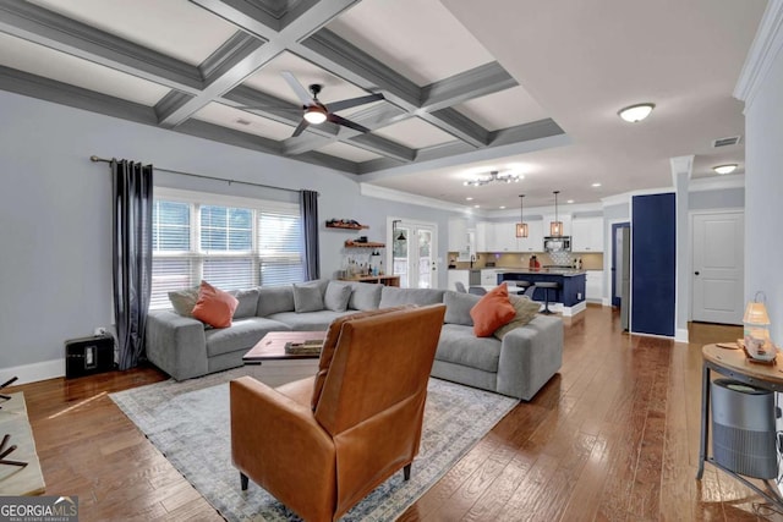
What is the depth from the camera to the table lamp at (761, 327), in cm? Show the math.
Opposite edges: (756, 292), (770, 363)
Actual span parallel to the image plane ≈ 38.6 cm
Span in pixels = √((770 − 756)² + (363 − 292)²) = 72 px
Focal length ≈ 350 px
Distance from the camera = focal length × actual span ÷ span in pixels = 350 × 38.6 ÷ 72 = 187.6 cm
